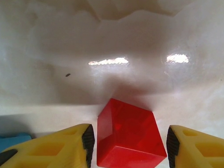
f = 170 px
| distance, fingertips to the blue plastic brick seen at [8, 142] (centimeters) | 7 |
